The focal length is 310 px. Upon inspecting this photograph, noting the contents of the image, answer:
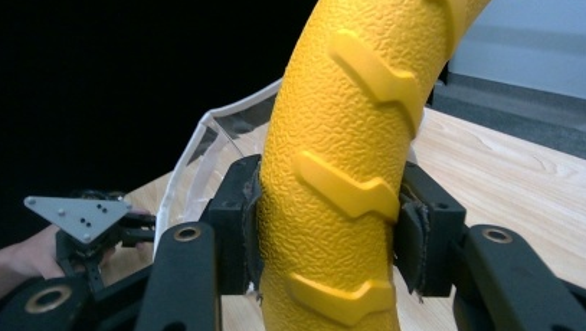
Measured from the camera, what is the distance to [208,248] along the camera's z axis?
0.212 feet

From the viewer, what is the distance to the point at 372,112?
0.069 meters

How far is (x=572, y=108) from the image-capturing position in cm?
145.2

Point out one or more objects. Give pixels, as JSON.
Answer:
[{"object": "ring", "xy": [343, 134]}]

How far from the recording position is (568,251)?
315 mm

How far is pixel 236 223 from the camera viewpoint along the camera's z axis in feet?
0.237

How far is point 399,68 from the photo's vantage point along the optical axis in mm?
67

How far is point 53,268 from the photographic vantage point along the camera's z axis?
13.45 inches

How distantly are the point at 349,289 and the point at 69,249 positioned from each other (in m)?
0.378

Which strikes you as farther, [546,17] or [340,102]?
[546,17]

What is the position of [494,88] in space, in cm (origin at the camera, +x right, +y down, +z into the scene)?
(109.3, -41.7, 166.8)

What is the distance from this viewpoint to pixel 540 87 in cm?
151.5

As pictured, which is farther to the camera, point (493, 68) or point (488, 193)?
point (493, 68)

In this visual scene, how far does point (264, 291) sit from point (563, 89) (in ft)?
6.324

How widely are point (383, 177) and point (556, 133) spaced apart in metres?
1.752

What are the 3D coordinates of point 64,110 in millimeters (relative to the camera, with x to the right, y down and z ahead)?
(-715, -173, 977)

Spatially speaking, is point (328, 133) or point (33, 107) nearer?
point (328, 133)

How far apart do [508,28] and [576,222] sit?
1530 mm
